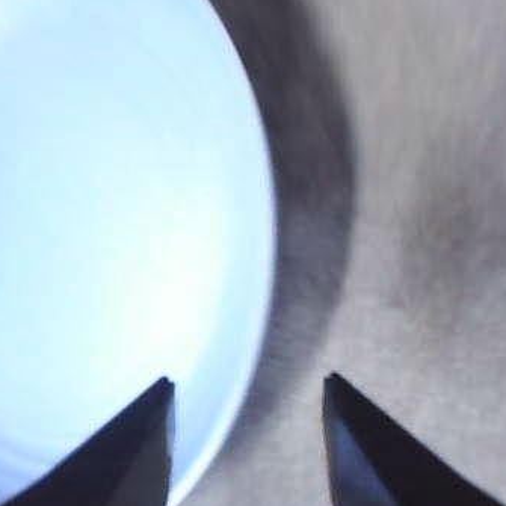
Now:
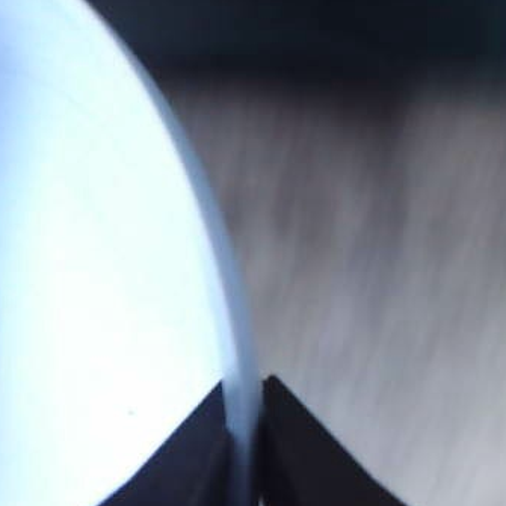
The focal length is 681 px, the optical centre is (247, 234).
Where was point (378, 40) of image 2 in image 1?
out of view
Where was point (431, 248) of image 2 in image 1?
[413, 39]
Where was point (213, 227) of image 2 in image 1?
moved
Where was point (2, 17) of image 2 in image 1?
out of view
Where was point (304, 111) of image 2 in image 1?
out of view
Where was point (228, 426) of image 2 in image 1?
on the gripper
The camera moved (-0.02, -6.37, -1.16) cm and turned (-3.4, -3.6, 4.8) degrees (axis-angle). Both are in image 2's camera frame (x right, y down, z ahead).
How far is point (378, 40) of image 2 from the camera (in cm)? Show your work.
Same point in image 1: out of view, so can't triangulate
Estimated depth ≈ 16.7 cm
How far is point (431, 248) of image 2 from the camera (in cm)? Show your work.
Same point in image 1: (413, 39)
Lens distortion: small
Corrected for the turn = (413, 39) rotated by (3.4, 3.6, -4.8) degrees = (443, -25)
Shift in y = -25 - 248 = -273 px
Pixels from centre = -25 - 234 = -259 px
Depth = (focal length * move down - pixels from centre * move ahead) / shift = (681 * (-6.37) - (-259) * (-1.16)) / (-273) = (-4337.97 - 300.44) / (-273) = -4638.41 / (-273) = 17.0 cm
